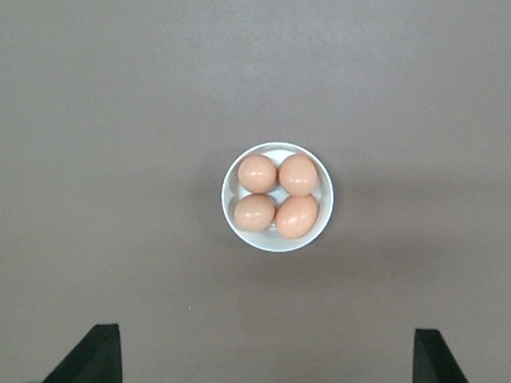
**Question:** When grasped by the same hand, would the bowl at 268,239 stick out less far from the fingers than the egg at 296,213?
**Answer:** No.

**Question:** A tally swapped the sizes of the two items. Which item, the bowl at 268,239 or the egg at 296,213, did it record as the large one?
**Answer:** The egg.

